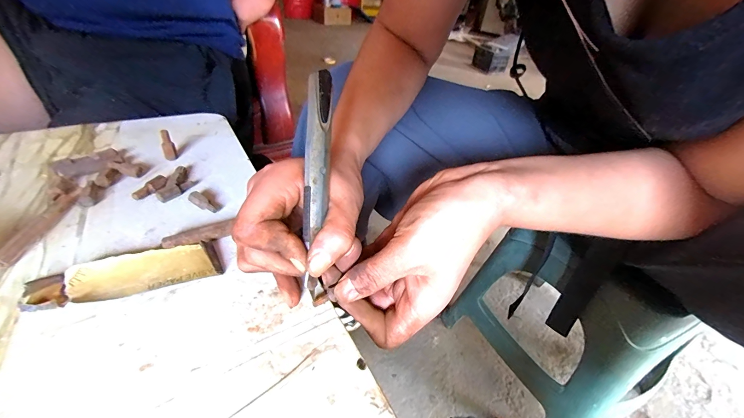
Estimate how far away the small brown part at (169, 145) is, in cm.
31.1
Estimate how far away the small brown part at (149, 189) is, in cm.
27.2
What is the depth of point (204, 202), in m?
0.262
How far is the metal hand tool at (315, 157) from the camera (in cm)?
20.1
